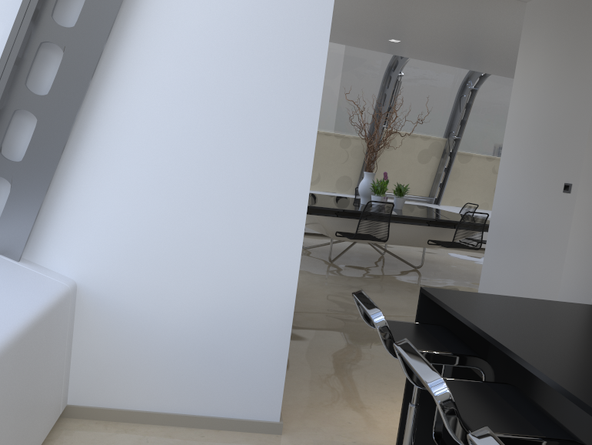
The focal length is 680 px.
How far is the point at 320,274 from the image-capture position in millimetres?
7742

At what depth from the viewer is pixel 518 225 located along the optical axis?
5708mm

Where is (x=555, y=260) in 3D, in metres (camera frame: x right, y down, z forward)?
(1.92, 0.28, 5.00)

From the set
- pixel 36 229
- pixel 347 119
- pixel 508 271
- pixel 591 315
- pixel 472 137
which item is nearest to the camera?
pixel 591 315

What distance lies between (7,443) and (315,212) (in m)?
5.75

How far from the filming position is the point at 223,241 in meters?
3.08

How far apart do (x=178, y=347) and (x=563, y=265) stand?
304 centimetres

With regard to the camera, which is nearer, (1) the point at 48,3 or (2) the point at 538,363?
(2) the point at 538,363

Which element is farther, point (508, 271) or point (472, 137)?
point (472, 137)

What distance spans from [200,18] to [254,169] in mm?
681

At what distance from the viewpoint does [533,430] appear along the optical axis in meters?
1.59

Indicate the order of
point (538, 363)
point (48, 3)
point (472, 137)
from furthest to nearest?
point (472, 137) → point (48, 3) → point (538, 363)

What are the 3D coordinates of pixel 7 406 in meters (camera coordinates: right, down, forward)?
(-0.92, 0.58, 2.16)

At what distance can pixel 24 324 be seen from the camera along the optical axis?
7.56 ft

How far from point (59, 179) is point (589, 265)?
3.71 m

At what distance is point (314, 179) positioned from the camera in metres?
11.7

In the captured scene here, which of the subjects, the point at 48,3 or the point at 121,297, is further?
the point at 121,297

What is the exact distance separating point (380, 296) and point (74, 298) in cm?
432

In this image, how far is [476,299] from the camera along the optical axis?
2.60 meters

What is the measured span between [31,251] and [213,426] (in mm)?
1138

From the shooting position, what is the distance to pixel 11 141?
295cm

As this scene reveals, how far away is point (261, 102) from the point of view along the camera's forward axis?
9.92 feet

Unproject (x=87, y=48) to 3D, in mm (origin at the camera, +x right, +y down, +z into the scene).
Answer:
(-856, -713, 2849)
